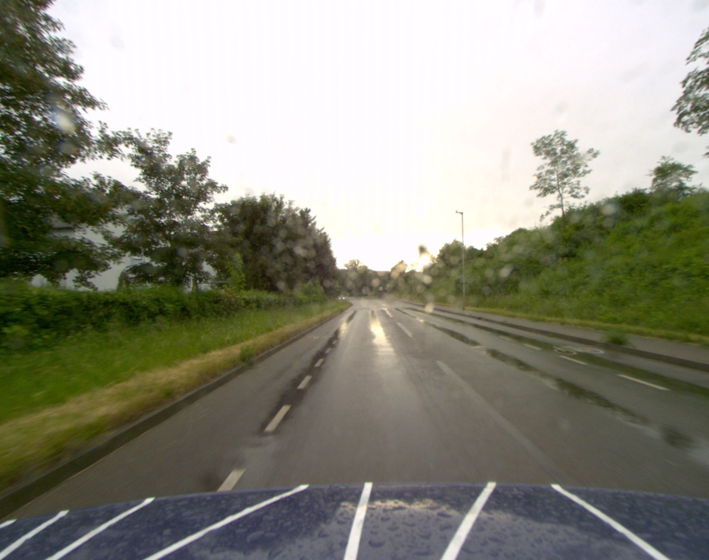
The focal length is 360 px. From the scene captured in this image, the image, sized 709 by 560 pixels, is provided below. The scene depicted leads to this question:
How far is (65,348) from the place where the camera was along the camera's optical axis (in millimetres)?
8963

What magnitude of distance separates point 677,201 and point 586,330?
16.3 metres

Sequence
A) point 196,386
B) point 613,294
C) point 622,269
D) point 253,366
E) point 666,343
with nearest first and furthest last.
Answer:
point 196,386, point 253,366, point 666,343, point 613,294, point 622,269

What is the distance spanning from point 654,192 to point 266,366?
2728 cm

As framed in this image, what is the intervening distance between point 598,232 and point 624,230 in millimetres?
1984

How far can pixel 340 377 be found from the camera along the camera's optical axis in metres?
7.47

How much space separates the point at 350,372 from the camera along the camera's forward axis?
785 centimetres

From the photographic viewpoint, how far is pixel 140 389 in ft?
18.9

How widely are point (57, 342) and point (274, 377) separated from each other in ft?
17.8

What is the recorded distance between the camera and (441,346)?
11130mm

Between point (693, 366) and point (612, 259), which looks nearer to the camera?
point (693, 366)

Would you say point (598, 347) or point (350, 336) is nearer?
point (598, 347)

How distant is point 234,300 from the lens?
741 inches

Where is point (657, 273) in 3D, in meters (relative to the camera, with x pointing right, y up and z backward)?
(11.54, 0.22, -13.45)

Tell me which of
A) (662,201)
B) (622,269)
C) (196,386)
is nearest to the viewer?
(196,386)

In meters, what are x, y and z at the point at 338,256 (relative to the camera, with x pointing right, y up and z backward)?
(-2.67, 3.90, -63.72)

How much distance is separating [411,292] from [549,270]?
183ft

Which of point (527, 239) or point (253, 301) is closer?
point (253, 301)

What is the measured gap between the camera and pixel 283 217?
3327 centimetres

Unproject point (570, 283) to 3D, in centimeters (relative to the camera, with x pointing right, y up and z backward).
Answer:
(1088, -19, -1790)

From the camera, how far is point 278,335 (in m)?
13.7

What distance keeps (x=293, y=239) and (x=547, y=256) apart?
2064 cm

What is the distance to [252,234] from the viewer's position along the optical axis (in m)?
29.4
